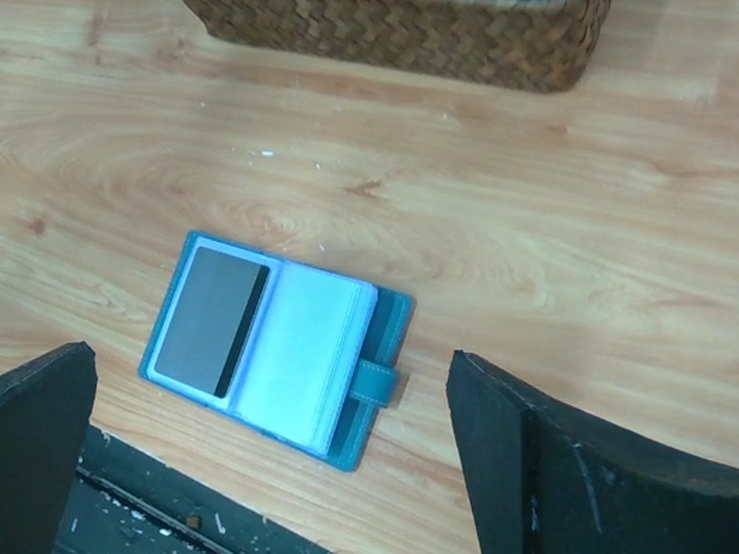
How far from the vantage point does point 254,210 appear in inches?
15.27

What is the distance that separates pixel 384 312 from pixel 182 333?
130 millimetres

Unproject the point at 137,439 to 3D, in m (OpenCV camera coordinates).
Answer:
(-0.151, 0.106, 0.373)

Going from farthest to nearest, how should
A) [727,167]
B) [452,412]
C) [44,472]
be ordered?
[727,167], [452,412], [44,472]

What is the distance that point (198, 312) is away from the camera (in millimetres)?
370

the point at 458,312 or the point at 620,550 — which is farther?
the point at 458,312

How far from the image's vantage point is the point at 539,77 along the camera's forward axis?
34.0 cm

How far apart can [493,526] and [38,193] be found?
44.8 centimetres

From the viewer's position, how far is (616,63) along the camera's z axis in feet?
1.138

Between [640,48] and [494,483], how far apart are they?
12.04 inches

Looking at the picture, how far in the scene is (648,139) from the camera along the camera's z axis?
333mm

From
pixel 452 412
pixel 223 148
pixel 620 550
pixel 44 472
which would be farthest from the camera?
pixel 223 148

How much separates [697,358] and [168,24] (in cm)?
41.1

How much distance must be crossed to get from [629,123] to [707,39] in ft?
0.187

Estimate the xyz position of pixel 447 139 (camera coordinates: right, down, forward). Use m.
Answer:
(0.044, -0.081, 0.363)

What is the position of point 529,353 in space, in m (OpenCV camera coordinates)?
(0.082, 0.040, 0.324)

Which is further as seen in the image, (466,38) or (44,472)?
(466,38)

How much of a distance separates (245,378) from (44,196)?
0.785 feet

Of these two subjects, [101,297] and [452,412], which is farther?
[101,297]

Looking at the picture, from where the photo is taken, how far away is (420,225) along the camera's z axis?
35.5 cm

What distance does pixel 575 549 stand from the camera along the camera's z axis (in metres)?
0.085

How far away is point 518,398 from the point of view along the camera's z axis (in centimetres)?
10.9

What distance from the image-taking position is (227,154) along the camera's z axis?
40.3 centimetres
